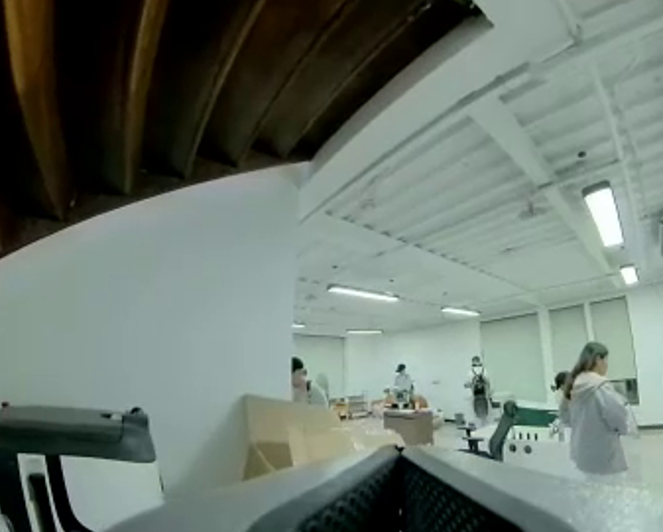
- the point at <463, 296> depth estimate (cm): 468
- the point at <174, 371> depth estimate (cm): 120
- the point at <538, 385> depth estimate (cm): 440
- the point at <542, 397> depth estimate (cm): 430
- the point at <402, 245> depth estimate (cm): 307
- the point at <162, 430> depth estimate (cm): 110
